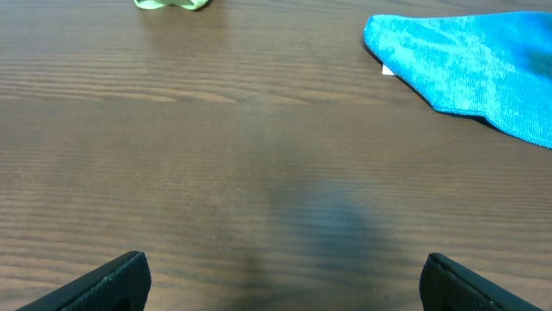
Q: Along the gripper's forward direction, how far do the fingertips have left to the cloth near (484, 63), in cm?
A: 28.3 cm
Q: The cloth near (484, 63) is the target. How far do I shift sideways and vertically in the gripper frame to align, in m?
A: 0.231 m to the right and 0.027 m up
